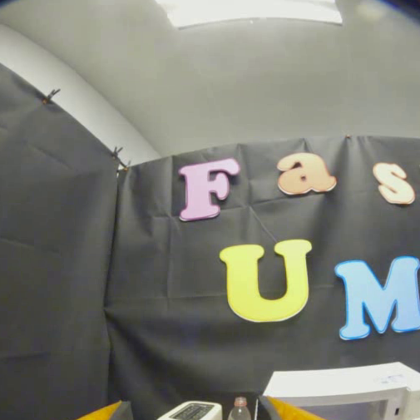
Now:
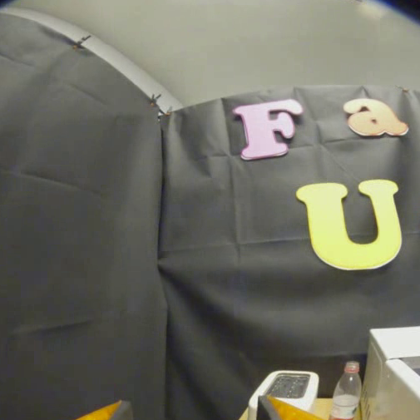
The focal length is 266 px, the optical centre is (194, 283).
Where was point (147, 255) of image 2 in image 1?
[96, 302]
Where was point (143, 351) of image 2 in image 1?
[88, 380]
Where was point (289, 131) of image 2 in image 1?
[223, 193]
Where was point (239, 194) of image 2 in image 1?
[174, 253]
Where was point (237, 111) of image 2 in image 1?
[182, 172]
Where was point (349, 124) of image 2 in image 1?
[279, 183]
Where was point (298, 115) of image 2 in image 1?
[234, 175]
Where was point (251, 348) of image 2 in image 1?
[177, 383]
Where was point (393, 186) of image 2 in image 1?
[308, 245]
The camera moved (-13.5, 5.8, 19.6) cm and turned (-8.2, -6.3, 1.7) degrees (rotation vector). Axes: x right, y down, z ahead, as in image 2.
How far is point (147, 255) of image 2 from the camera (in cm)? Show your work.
In image 1: (96, 302)
Lens distortion: too large to triangulate
Estimated depth ≈ 89.7 cm
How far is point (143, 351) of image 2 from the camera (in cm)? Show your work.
In image 1: (88, 380)
Lens distortion: too large to triangulate
Estimated depth ≈ 82.2 cm
